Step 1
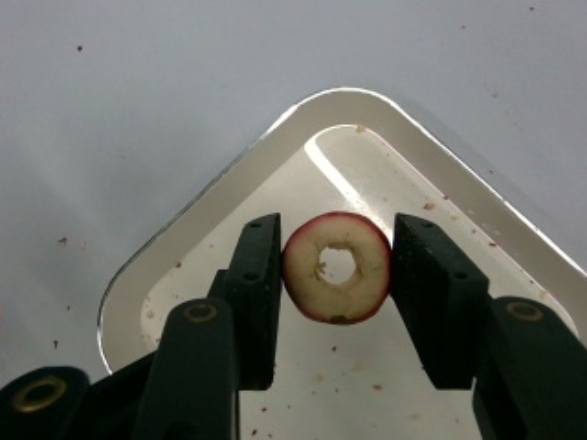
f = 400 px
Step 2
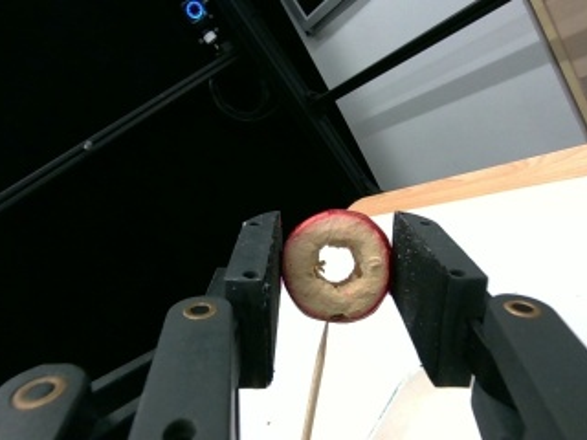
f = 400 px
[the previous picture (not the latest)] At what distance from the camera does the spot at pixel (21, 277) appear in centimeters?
19.2

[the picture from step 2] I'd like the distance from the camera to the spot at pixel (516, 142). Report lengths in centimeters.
142.2

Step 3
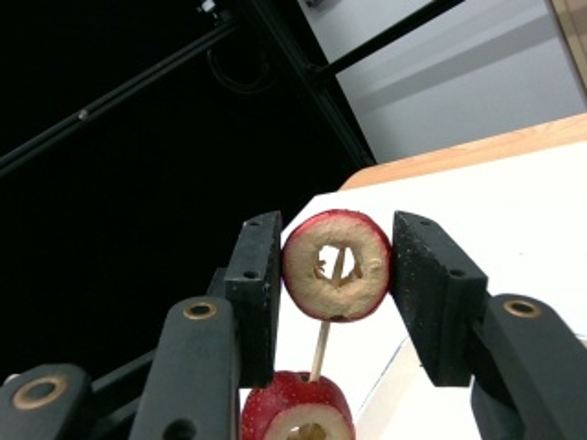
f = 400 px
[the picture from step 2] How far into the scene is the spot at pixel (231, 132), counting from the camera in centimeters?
142.7

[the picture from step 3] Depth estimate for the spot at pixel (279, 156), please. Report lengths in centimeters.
151.5

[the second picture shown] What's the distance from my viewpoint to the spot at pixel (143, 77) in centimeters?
125.9

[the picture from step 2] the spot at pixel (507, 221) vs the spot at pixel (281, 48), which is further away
spot at pixel (281, 48)

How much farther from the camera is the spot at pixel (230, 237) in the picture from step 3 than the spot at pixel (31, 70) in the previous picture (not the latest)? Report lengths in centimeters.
30.0

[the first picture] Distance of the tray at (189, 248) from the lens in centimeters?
17.3

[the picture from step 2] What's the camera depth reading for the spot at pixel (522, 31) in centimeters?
123.3

